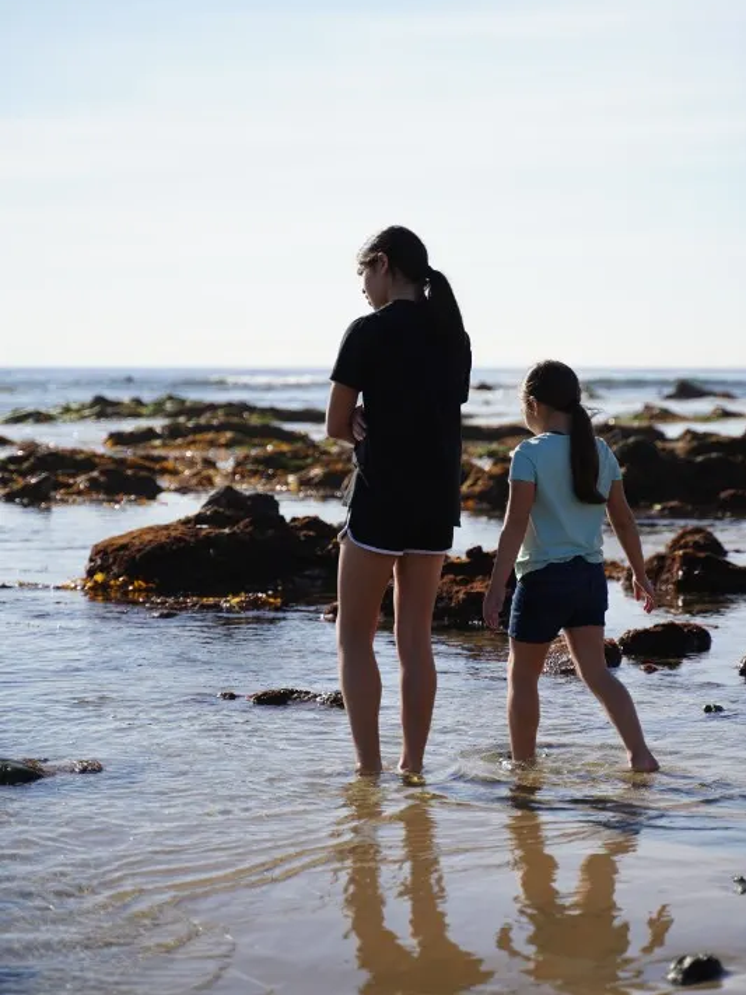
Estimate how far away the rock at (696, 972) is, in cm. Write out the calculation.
Opposite edges: (666, 975), (727, 970)
Physical size ≈ 14.7 cm
Size in pixels = √((727 − 666)² + (975 − 970)²) = 61 px
Focal length ≈ 1550 px
Distance = focal length × physical size ÷ size in pixels = 1550 × 14.7 ÷ 61 = 373.5 cm
